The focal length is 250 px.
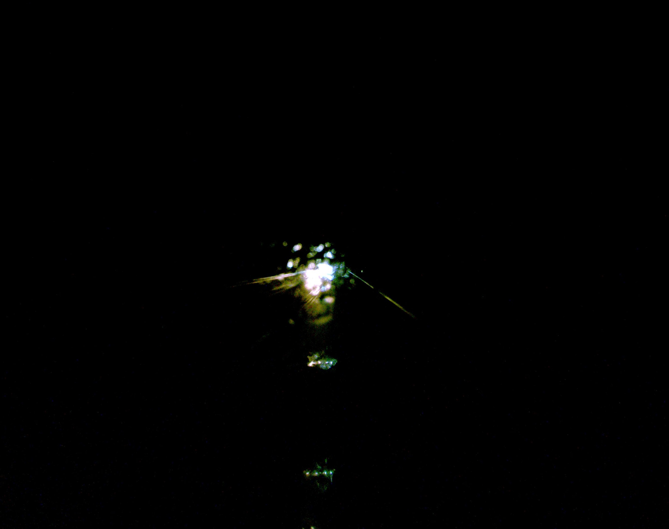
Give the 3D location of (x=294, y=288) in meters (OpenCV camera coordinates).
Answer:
(-2.88, 1.66, 16.21)

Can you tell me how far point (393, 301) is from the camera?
10.2 m

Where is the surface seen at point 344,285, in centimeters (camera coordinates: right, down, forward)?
(43, 166, 1916)

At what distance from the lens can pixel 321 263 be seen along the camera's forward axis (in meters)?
35.9

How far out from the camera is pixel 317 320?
276 inches

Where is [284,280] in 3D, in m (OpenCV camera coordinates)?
(-5.65, 1.74, 25.64)

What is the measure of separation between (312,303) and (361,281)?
1298cm

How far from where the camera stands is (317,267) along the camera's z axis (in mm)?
35883

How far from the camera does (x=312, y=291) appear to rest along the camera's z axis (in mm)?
15166

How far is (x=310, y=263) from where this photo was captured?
1407 inches

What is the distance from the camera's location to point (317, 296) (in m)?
12.6

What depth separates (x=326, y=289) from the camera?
51.8 ft

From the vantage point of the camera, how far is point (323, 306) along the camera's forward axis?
9.29 metres

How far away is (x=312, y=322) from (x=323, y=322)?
274 mm
